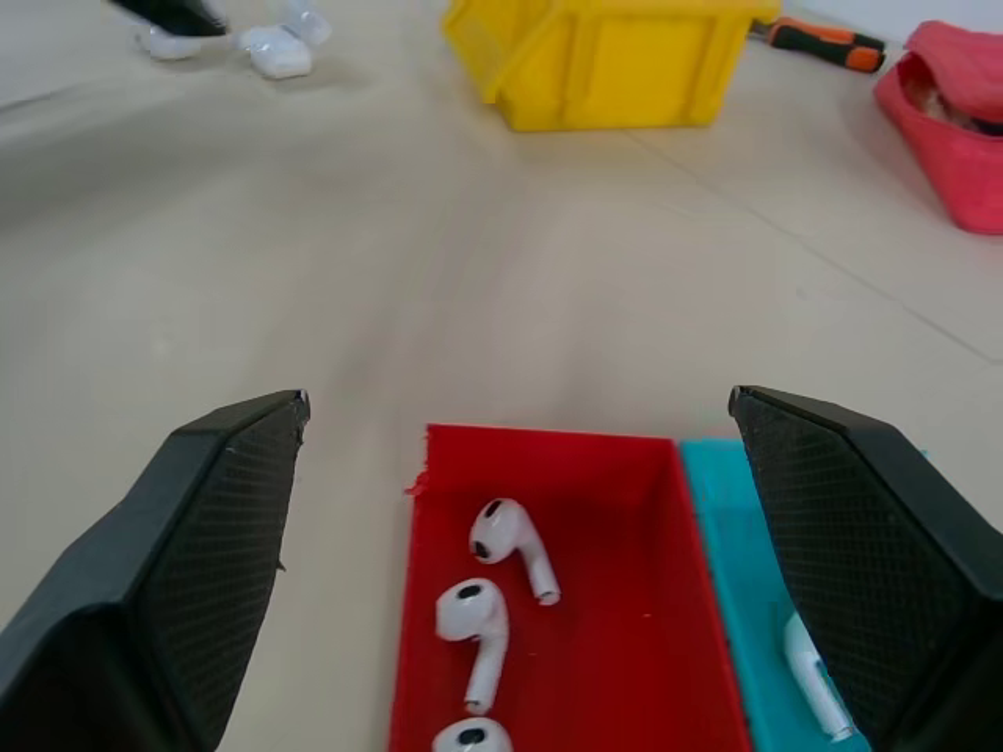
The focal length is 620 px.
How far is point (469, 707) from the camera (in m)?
0.152
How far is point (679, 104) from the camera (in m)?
0.414
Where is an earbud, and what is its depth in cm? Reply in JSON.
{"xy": [503, 528], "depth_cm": 18.2}
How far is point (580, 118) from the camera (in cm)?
39.7
